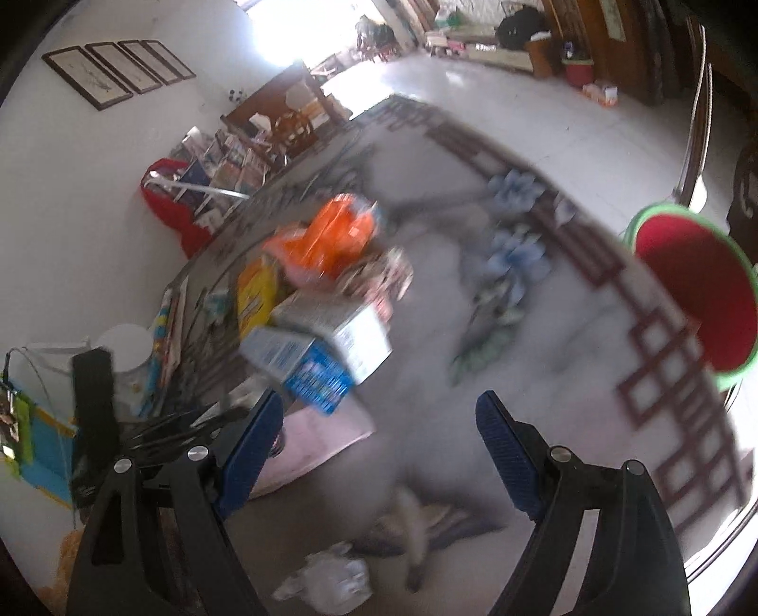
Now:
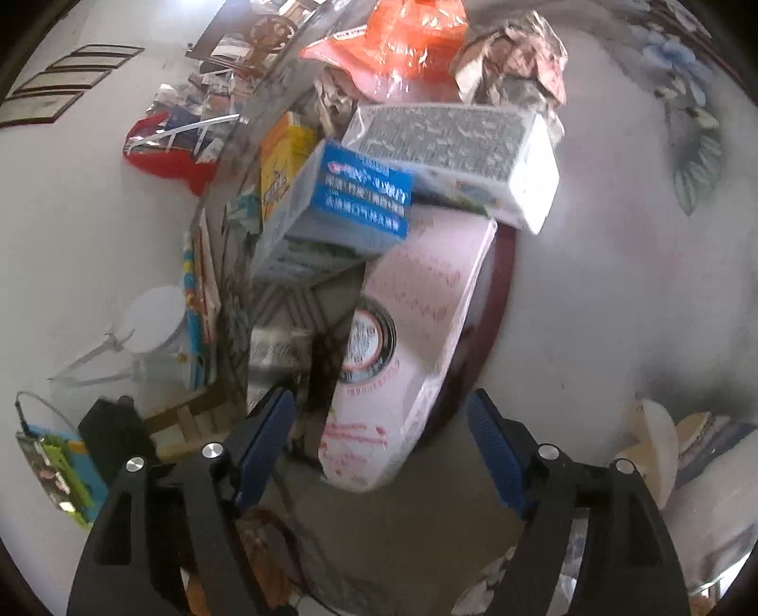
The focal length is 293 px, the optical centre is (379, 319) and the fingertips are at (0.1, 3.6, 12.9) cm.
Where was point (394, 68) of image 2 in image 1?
[313, 265]
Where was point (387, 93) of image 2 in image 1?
[306, 280]
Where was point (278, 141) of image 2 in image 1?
[254, 274]
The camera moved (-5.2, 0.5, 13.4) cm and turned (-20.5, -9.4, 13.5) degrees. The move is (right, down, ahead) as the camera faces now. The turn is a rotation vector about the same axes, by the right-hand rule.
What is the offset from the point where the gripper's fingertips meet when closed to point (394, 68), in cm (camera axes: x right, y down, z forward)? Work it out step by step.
Same point in image 1: (313, 265)
Lens distortion: too large to triangulate
Estimated depth ≈ 12.6 cm
Right of the camera ≈ 0.9 cm
Down from the camera ≈ -15.0 cm
Offset = (right, down, depth) − fingertips = (0.9, -15.0, 12.6) − (0.1, 3.6, 12.9) = (0.8, -18.6, -0.3) cm
Between the fingers? no
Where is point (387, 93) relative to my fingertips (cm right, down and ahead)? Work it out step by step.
Same point in image 1: (306, 280)
Lens distortion: too large to triangulate
Estimated depth ≈ 13.8 cm
Right of the camera ≈ 0.5 cm
Down from the camera ≈ -13.7 cm
Offset = (right, down, depth) − fingertips = (0.5, -13.7, 13.8) − (0.1, 3.6, 12.9) = (0.4, -17.3, 0.9) cm
Between the fingers? no
